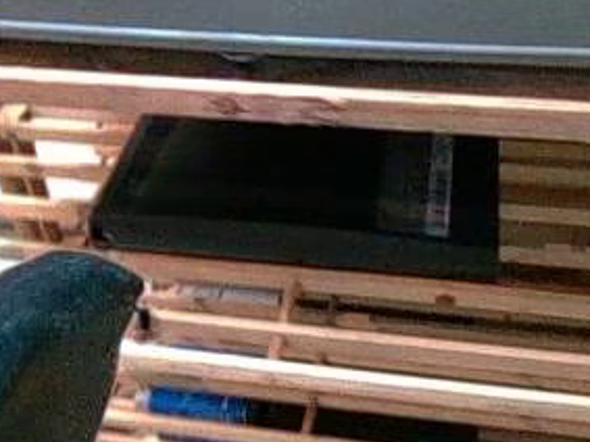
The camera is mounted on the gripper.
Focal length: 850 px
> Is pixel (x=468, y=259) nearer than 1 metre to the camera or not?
yes
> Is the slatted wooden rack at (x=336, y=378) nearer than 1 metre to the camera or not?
yes
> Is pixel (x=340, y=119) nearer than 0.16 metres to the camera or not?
no
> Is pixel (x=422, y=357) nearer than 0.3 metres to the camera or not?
no
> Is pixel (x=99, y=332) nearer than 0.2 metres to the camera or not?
yes
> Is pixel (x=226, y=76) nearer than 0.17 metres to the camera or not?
no
